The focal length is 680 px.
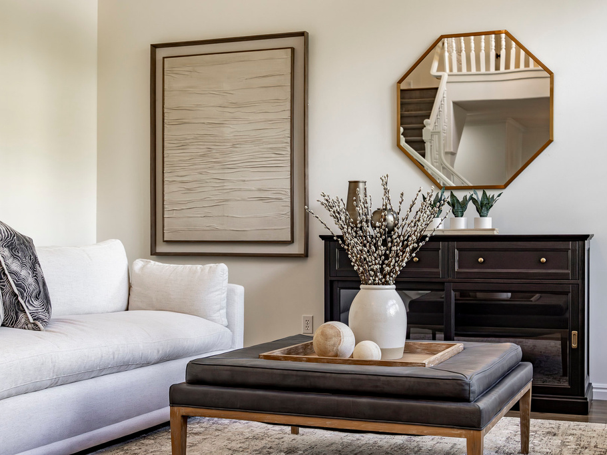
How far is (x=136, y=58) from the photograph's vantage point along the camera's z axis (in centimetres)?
455

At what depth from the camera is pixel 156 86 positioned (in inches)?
176

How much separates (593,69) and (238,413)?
2769 millimetres

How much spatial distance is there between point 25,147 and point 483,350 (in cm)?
293

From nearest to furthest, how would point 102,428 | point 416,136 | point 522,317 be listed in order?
point 102,428, point 522,317, point 416,136

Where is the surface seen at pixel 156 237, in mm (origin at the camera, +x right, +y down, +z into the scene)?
(-959, 65, 4444)

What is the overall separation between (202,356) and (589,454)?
1.63 m

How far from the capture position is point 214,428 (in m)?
2.80

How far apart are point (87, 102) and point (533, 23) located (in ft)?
9.26

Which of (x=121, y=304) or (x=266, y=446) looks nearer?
(x=266, y=446)

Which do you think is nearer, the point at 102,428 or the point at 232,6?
the point at 102,428

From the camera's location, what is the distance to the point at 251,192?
4218mm

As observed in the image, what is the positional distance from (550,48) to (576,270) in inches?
50.5

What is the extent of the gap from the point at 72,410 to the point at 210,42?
106 inches

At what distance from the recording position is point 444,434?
1753mm

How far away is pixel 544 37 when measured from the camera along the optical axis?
3728 mm

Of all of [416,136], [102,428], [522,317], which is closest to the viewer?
[102,428]

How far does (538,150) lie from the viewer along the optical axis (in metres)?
3.70

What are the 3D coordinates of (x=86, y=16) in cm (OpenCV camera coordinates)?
(-145, -141, 455)

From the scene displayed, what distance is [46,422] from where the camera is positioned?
2.22 metres

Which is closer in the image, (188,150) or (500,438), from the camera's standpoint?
(500,438)

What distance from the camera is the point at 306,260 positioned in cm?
413

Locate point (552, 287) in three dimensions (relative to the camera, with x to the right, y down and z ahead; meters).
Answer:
(1.18, 0.28, 3.23)
